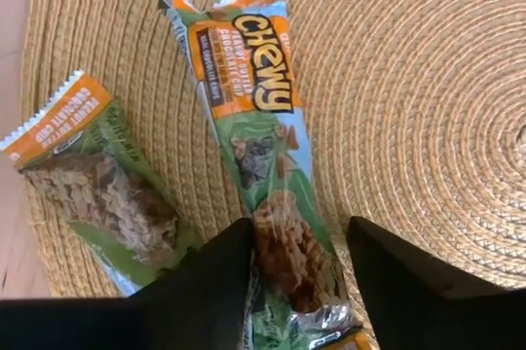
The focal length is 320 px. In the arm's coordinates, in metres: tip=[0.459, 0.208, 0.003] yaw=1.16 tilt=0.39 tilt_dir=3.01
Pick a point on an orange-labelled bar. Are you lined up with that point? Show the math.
Orange-labelled bar: pixel (260, 166)
Spot straight below the gripper: (298, 230)
Error right in the image ≈ -0.011 m
Error up in the image ≈ 0.021 m
Image right, in the arm's axes = (cos(yaw), sin(yaw)) = (cos(1.16), sin(1.16)) = (0.399, 0.917)
Image up, in the arm's axes = (-sin(yaw), cos(yaw)) = (-0.917, 0.399)
Move = error right · image right + error up · image up = -0.011 · (0.399, 0.917) + 0.021 · (-0.917, 0.399) = (-0.024, -0.002) m
Target = tip + move = (0.459, 0.208) + (-0.024, -0.002) = (0.435, 0.206) m
Length of the move = √((-0.024)² + (-0.002)²) = 0.024 m
Lined up (within 0.02 m)? 0.024 ≥ 0.02, so no
